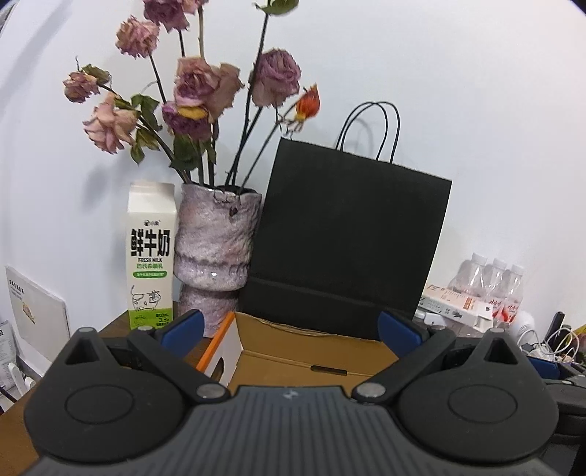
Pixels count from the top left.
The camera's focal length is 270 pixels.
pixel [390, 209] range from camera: 35.5 centimeters
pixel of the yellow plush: Not in the image
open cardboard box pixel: [311, 352]
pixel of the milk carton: [150, 256]
